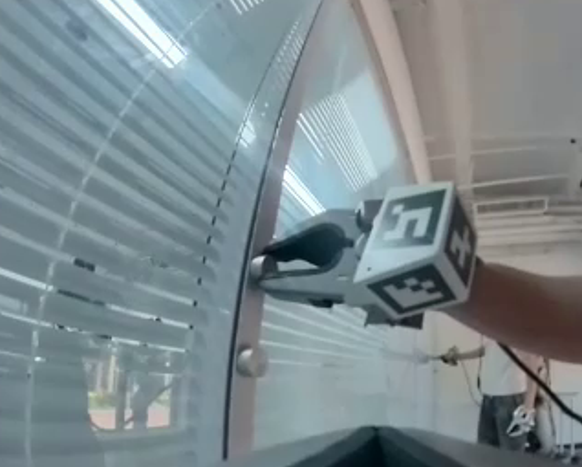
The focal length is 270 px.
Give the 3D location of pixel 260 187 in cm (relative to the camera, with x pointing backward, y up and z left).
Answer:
(-34.4, 5.5, 3.7)

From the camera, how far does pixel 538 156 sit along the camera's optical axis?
2280 mm

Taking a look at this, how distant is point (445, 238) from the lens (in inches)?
6.12

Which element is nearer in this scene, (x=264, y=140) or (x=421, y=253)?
(x=421, y=253)

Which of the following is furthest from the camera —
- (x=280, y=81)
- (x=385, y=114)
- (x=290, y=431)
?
(x=385, y=114)

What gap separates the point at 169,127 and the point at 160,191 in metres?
0.07

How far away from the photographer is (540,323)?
0.587ft

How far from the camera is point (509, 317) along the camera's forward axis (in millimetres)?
192

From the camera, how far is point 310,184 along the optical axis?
0.48 m

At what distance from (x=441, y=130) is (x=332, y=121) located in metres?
2.54

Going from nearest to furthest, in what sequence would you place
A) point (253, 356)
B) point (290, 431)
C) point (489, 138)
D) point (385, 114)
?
point (253, 356) < point (290, 431) < point (385, 114) < point (489, 138)

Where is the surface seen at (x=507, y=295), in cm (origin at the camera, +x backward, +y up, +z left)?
(-19.3, -4.9, -19.2)

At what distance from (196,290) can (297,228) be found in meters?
0.12

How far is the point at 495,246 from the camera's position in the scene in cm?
288.1

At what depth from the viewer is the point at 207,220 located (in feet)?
0.92

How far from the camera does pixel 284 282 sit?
25.6 cm

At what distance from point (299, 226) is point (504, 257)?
3.60 meters

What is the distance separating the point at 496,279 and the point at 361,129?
0.71 metres

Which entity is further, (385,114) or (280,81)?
(385,114)

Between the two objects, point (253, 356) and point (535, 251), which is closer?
point (253, 356)

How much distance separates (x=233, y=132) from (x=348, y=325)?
0.41 m

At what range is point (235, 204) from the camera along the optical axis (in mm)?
314

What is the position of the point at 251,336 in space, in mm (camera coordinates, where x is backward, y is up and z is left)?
(-263, -99, 41)
